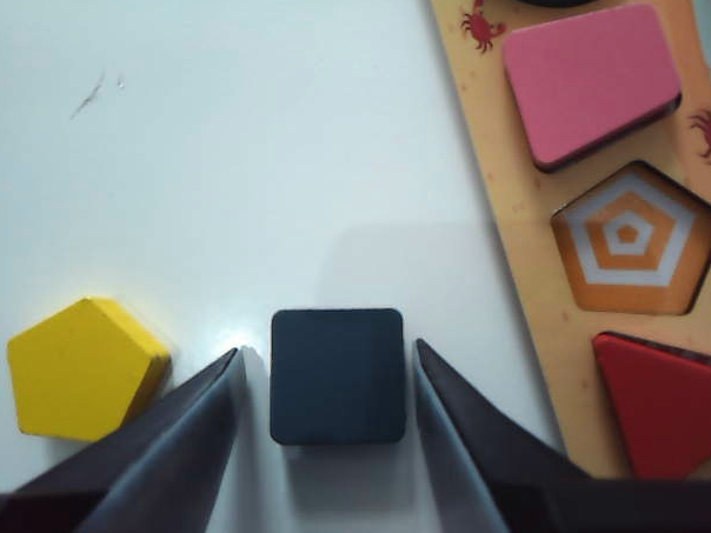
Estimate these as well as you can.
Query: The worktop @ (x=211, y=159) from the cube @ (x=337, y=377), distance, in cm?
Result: around 6.6 cm
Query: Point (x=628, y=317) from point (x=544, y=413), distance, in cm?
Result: around 3.1 cm
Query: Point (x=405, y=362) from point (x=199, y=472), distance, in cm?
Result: around 5.6 cm
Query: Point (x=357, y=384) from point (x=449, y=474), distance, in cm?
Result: around 3.6 cm
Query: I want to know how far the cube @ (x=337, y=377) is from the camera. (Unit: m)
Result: around 0.126 m
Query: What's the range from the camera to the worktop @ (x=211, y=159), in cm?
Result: around 14.2 cm
